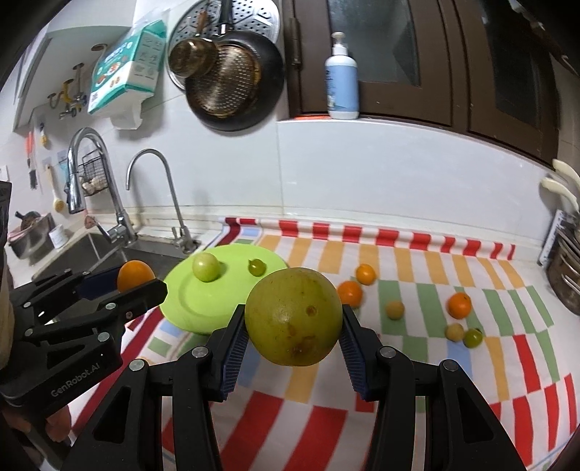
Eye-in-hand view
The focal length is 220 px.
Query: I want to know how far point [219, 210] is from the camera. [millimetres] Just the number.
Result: 528
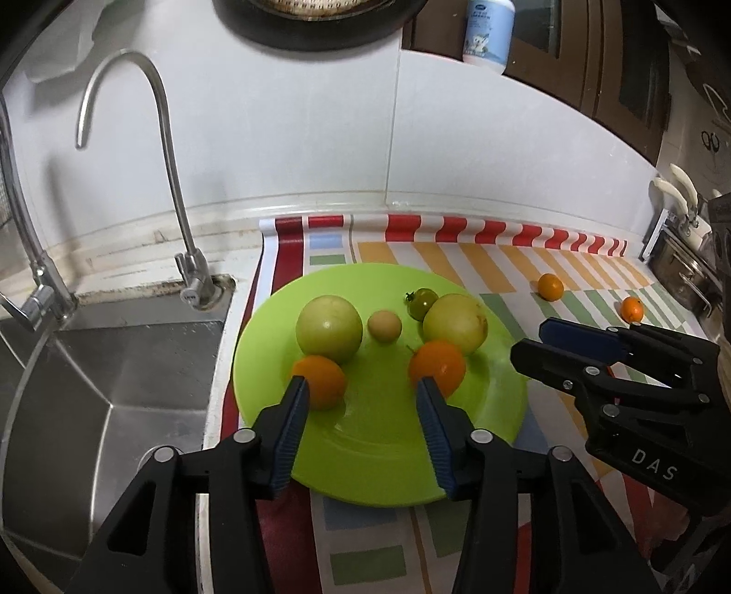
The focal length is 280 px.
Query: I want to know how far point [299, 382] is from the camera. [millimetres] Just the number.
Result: 107
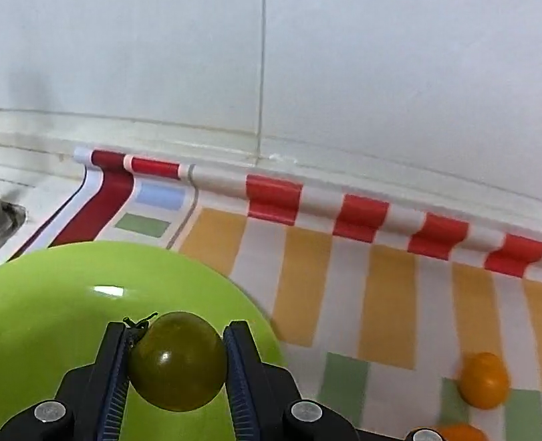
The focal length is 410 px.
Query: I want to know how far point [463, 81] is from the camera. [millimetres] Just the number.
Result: 252
